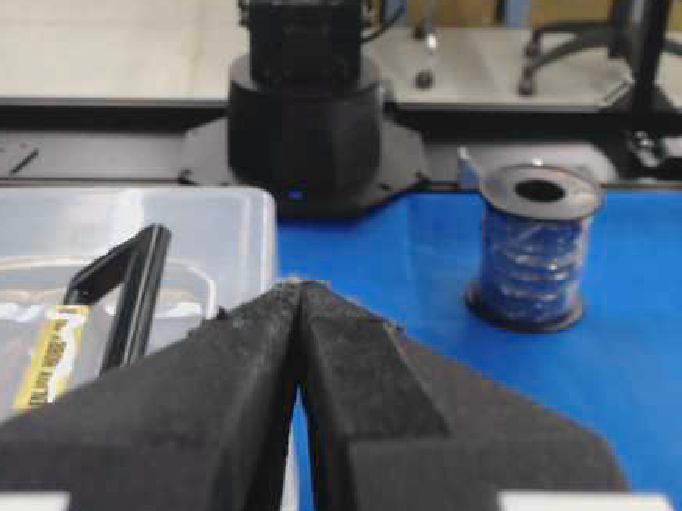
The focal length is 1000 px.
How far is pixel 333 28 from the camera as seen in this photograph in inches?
25.85

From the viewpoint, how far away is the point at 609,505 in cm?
5.7

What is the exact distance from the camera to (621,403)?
0.115m

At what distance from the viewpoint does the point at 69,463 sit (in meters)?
0.060

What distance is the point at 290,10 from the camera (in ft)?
2.117

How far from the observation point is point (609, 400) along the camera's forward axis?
11.9 centimetres

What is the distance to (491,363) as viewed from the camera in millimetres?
555
